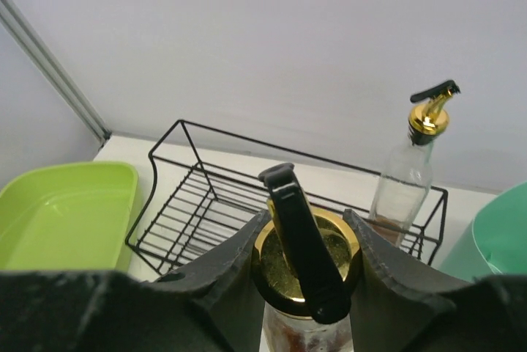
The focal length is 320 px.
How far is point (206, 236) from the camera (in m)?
0.655
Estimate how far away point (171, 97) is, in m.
0.719
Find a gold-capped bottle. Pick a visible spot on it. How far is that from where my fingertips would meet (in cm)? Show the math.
Where the fingertips would meet: at (307, 216), depth ≈ 14.9 cm
Gold-capped bottle: at (405, 181), depth ≈ 34.1 cm
Ahead = object depth − fingertip depth = 34.1 − 14.9 = 19.2 cm
Right of the fingertips ≈ 10.5 cm
Down from the fingertips ≈ -1.5 cm
Total distance = √(ahead² + right² + down²) = √(19.2² + 10.5² + (-1.5)²) = 21.9 cm
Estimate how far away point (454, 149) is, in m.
0.671
